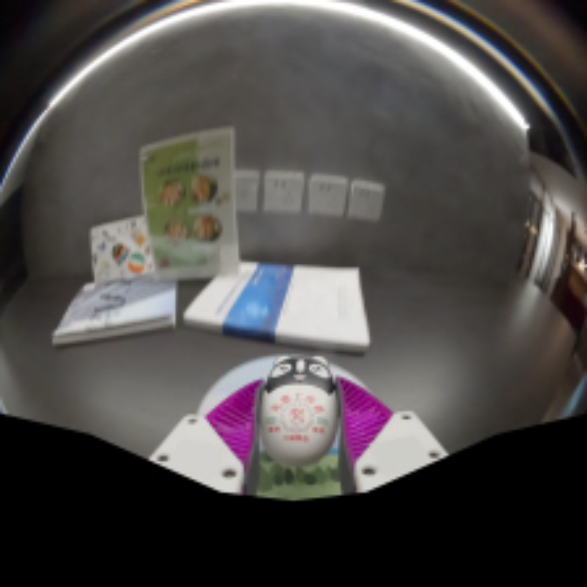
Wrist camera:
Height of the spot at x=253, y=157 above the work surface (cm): 28
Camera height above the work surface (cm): 24
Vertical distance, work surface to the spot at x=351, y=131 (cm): 36
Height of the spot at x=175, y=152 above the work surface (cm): 29
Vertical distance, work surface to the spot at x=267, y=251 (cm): 5
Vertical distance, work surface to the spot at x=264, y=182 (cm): 21
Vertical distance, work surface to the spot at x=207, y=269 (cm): 3
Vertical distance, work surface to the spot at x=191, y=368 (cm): 0
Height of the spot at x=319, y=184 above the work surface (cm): 22
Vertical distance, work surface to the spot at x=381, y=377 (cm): 0
